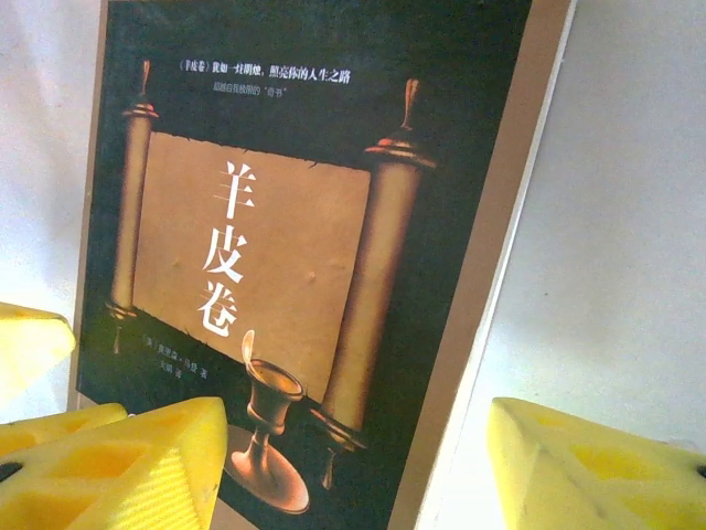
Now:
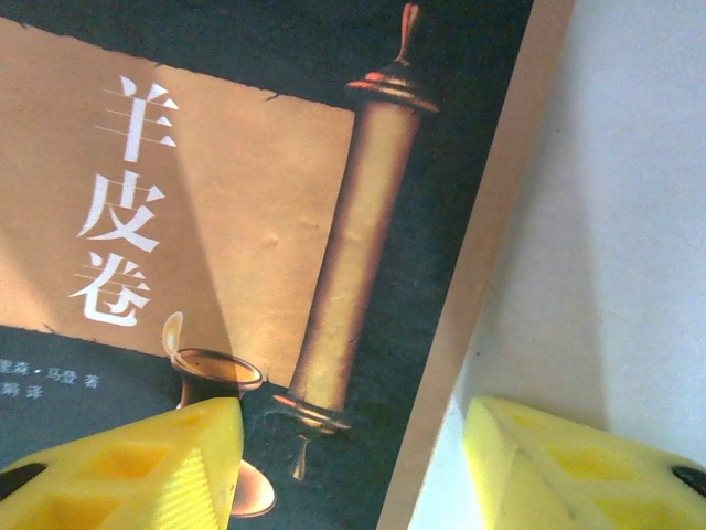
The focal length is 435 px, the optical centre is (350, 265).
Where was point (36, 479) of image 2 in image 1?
on the gripper
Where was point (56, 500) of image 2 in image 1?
on the gripper
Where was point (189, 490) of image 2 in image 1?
on the gripper
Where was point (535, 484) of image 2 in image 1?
on the gripper
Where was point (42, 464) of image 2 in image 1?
on the gripper
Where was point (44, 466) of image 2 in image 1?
on the gripper
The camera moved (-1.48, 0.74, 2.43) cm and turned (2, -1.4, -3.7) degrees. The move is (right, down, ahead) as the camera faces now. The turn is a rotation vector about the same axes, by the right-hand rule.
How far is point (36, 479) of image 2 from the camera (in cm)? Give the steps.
In image 1: it moves with the camera, so can't triangulate
Depth ~ 6.1 cm
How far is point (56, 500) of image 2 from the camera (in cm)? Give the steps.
In image 1: it moves with the camera, so can't triangulate
Depth ~ 5.8 cm
